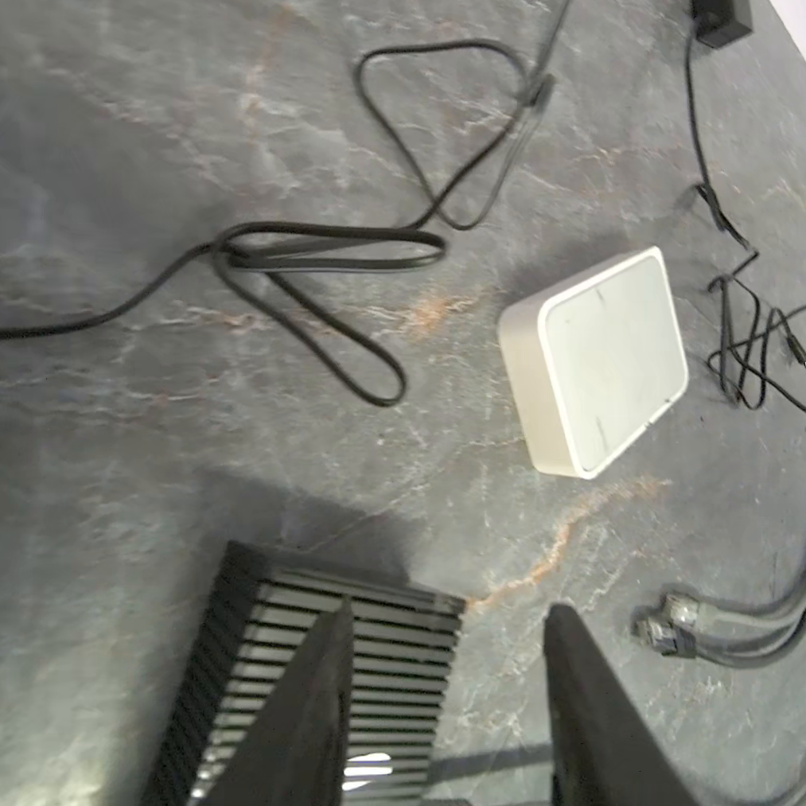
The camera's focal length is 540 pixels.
The fingertips would draw level with the white box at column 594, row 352 after a forward move of 0.13 m.
From the hand's current position, the white box is to the right.
